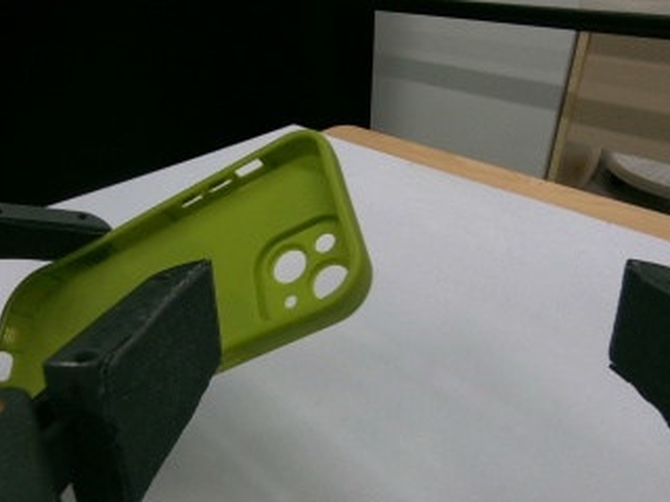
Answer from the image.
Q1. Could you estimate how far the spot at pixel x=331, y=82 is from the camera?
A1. 152.7 cm

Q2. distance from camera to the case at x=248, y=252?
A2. 16.3 cm

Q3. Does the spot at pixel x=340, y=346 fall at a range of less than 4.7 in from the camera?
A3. no

